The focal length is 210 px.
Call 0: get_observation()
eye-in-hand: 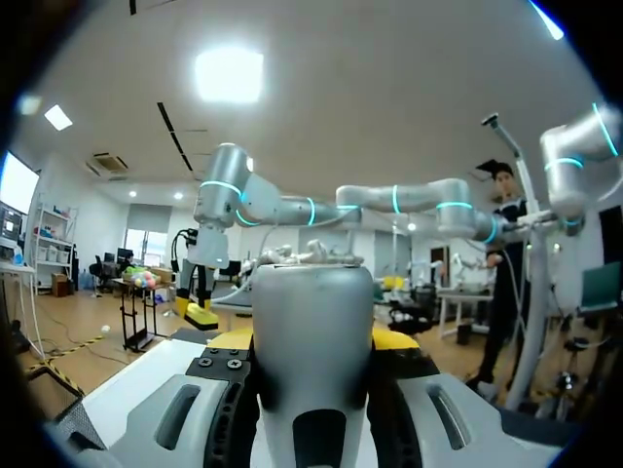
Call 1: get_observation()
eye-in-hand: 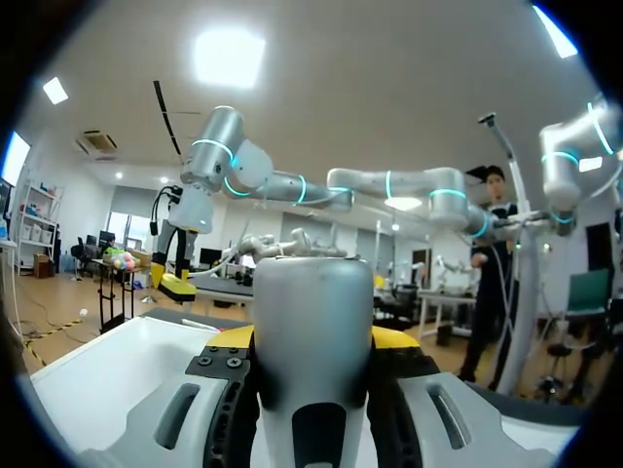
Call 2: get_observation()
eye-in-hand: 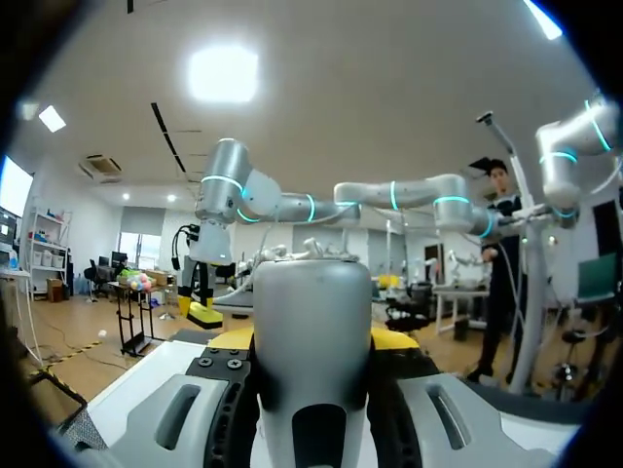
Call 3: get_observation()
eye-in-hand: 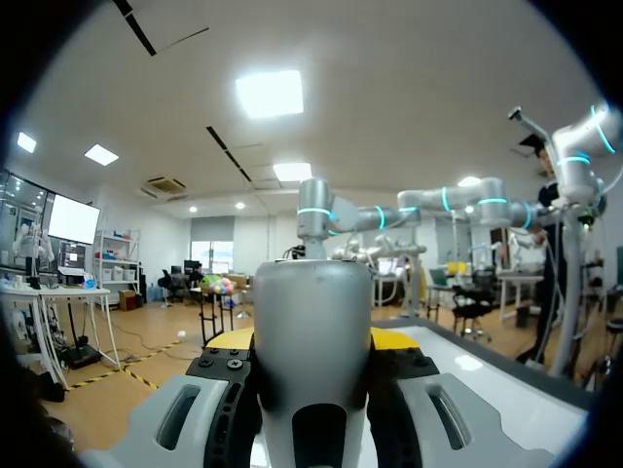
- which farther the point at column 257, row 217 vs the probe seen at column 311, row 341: the point at column 257, row 217
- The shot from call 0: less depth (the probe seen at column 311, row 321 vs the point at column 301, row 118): the probe seen at column 311, row 321
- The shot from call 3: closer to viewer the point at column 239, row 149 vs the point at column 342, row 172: the point at column 239, row 149
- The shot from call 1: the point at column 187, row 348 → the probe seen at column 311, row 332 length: 0.40 meters
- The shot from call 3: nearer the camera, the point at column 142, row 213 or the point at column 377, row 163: the point at column 377, row 163
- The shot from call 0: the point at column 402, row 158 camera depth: 2.64 meters
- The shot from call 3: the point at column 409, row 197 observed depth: 0.83 meters
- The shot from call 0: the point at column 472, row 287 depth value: 2.81 meters
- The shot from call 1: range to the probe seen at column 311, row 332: 0.07 meters
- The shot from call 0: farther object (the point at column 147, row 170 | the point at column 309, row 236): the point at column 309, row 236
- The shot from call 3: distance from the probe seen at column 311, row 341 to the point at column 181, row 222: 6.23 meters
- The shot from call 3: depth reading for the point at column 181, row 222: 4.95 meters
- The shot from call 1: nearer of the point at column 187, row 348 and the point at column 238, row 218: the point at column 187, row 348
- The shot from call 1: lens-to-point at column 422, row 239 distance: 4.90 meters
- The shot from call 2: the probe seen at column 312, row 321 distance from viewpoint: 0.07 meters
